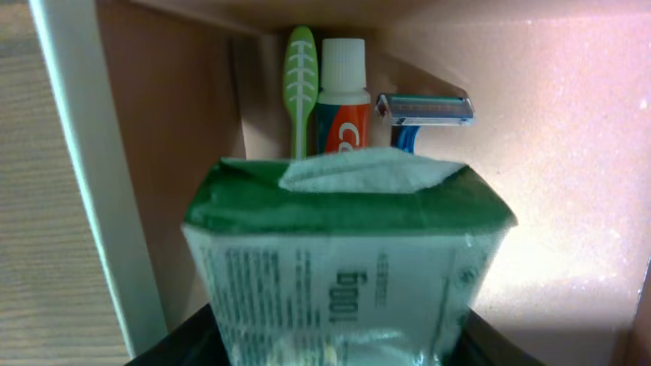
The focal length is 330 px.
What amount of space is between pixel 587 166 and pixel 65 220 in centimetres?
24.9

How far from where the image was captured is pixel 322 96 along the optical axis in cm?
11.9

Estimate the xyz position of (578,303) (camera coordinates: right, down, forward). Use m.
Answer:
(0.126, 0.060, 0.164)

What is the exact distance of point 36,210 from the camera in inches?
6.49

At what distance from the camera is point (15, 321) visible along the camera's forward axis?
18.8cm

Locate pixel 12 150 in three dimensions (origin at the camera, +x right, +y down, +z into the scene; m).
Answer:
(-0.150, -0.015, 0.156)

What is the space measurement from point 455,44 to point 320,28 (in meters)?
0.054

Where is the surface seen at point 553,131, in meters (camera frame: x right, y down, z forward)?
(0.096, -0.022, 0.139)

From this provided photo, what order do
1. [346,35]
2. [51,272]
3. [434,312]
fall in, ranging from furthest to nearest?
1. [51,272]
2. [346,35]
3. [434,312]

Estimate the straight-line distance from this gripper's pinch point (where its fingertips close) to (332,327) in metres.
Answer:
0.039

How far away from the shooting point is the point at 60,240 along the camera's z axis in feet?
0.557

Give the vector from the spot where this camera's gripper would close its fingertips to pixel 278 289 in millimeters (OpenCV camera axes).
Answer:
(-7, -17, -42)

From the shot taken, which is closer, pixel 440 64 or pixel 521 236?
pixel 440 64

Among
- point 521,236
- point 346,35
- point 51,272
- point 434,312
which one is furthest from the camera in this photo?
point 51,272

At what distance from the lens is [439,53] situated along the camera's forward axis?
0.432 ft

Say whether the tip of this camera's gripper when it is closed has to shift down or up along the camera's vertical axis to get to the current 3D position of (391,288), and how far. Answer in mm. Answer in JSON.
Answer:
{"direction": "up", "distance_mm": 17}

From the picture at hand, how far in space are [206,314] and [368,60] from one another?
109 mm

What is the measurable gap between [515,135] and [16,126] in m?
0.225

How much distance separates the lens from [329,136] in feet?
0.384

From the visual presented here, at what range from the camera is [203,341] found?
2.64 inches

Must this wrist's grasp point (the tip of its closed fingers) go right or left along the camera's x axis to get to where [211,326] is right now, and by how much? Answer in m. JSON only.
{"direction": "left", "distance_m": 0.024}

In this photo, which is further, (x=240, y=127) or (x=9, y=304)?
(x=9, y=304)

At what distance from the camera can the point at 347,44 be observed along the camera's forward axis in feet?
0.371

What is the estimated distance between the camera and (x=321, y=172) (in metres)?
0.061

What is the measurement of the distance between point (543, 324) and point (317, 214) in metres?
0.176

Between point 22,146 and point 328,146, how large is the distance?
149mm

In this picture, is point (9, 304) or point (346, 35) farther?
point (9, 304)
